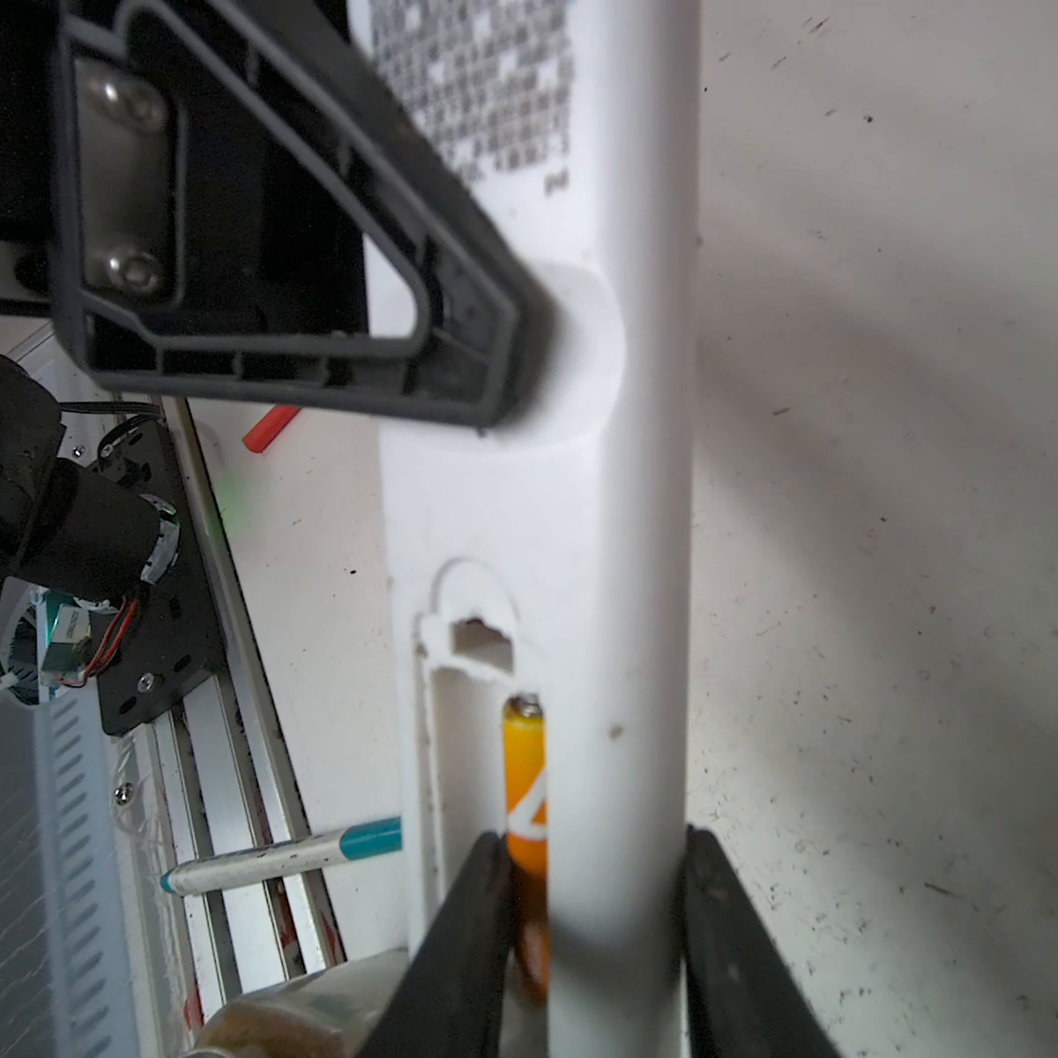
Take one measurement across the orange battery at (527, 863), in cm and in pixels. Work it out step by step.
Physical size ≈ 4.2 cm
Opposite edges: (521, 695), (533, 997)
Apparent size = √((533 - 521)² + (997 - 695)²) = 302 px
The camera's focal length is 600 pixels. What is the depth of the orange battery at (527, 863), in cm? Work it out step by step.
Distance = focal length × physical size / apparent size = 600 × 4.2 / 302 = 8.3 cm
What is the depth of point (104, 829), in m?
0.30
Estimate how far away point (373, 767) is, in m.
0.27
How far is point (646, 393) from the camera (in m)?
0.07
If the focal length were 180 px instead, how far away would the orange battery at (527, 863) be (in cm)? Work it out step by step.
Distance = focal length × physical size / apparent size = 180 × 4.2 / 302 = 2.5 cm
